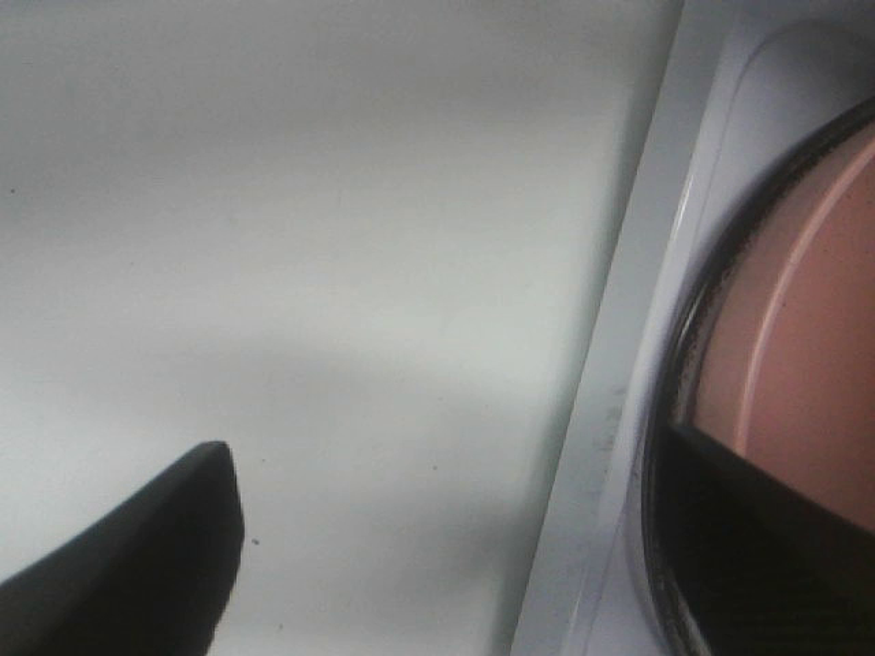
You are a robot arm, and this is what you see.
Measured at the fingertips, my distance to the pink plate near x=807, y=315 is 14cm.
